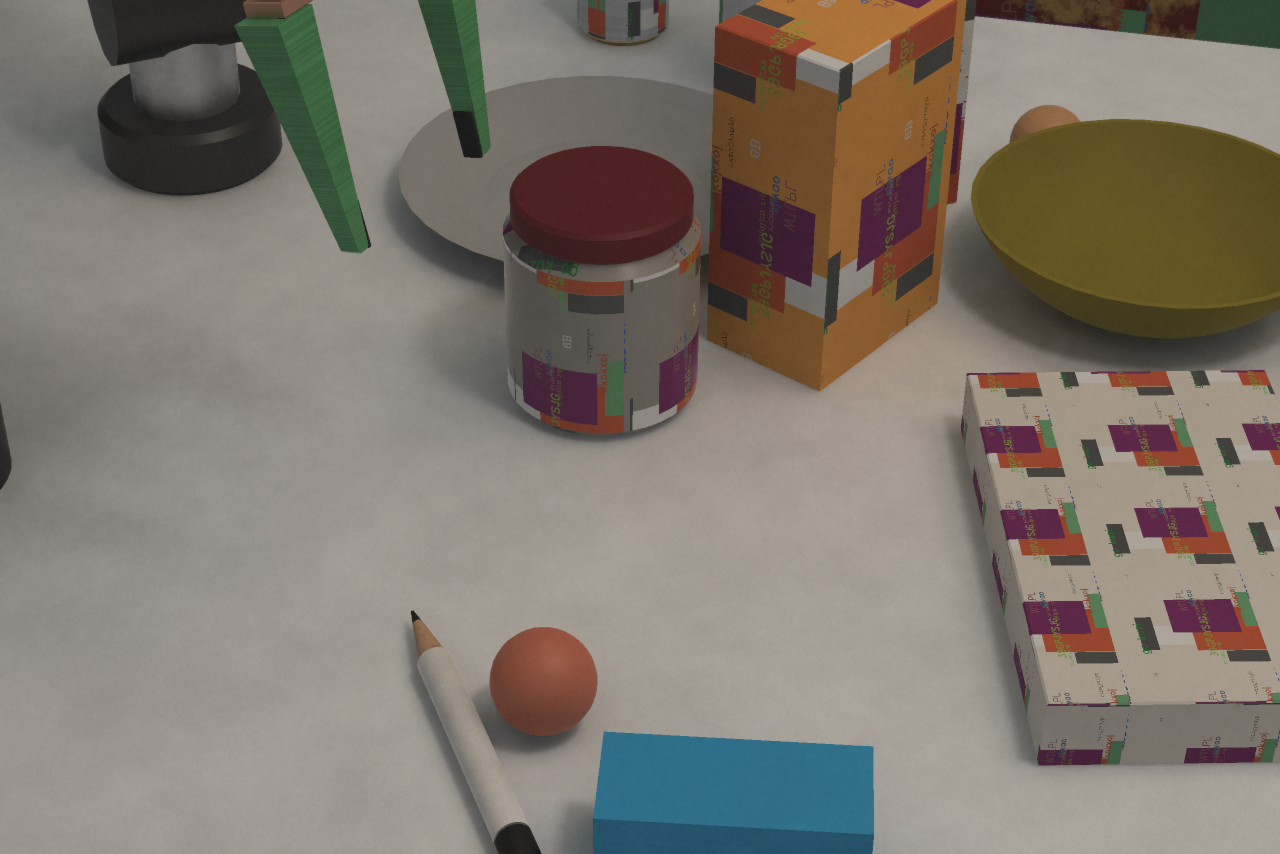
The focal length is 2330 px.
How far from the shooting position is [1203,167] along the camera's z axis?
46.19 inches

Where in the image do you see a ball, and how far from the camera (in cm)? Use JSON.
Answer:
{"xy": [543, 681], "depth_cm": 85.6}

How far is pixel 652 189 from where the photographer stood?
100.5 cm

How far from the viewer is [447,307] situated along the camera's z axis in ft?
3.677

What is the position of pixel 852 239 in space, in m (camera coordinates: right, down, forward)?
(0.094, -0.083, 1.033)

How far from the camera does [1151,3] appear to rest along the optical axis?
2.243 m

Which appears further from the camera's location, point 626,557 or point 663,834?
point 626,557

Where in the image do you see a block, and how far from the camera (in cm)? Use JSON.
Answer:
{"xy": [732, 796], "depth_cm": 80.2}

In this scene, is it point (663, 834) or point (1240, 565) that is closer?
point (663, 834)

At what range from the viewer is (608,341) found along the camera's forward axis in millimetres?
1000

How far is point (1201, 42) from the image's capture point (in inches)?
53.22

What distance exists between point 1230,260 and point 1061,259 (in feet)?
0.272

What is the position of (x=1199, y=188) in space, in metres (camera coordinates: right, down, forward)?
(0.281, -0.120, 1.173)

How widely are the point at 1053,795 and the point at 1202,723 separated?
2.40 inches

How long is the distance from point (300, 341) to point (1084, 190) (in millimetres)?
400

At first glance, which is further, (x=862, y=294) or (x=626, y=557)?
(x=862, y=294)

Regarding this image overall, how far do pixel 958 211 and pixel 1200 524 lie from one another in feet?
1.002

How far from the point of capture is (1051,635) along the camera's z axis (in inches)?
34.73

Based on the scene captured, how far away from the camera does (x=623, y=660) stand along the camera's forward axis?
0.917m
